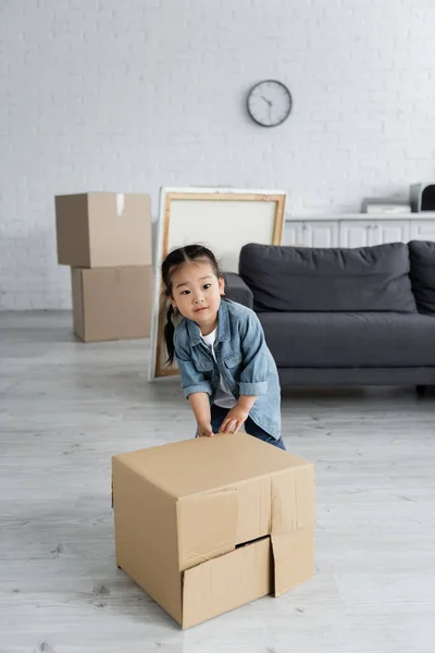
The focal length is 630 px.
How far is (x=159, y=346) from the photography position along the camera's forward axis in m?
3.11

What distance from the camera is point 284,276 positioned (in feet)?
9.66

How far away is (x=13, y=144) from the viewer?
5.24 m

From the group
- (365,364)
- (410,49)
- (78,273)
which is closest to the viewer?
(365,364)

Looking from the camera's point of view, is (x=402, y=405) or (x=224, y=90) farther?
(x=224, y=90)

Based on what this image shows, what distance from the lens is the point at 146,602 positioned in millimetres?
1358

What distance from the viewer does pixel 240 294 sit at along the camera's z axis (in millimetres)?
2605

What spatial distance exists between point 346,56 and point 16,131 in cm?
280

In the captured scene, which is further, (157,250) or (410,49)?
(410,49)

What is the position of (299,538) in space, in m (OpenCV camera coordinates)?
(0.18, 0.46, 1.38)

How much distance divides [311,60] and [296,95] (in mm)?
301

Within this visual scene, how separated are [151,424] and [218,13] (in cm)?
390

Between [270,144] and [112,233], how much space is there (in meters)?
1.80

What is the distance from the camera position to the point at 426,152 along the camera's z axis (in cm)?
530

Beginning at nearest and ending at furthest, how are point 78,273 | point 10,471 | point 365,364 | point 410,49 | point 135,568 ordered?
point 135,568, point 10,471, point 365,364, point 78,273, point 410,49

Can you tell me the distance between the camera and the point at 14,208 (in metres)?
5.32

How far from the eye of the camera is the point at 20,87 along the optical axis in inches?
204

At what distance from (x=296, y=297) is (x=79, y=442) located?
120 cm

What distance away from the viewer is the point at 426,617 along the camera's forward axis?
1.29 metres

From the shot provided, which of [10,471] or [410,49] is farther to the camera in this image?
[410,49]

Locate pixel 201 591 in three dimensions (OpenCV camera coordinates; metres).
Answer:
(-0.03, 0.53, 1.25)

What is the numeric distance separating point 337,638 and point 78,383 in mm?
2165

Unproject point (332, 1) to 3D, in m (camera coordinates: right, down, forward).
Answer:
(0.93, -2.64, 5.10)
